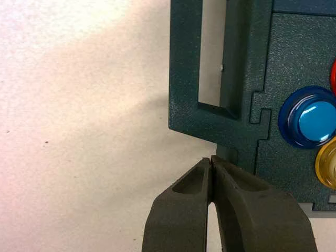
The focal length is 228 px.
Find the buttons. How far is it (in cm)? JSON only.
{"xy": [317, 119], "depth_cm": 11.1}
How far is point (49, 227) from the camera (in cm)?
22.4
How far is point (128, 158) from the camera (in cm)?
21.1
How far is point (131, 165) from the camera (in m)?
0.213
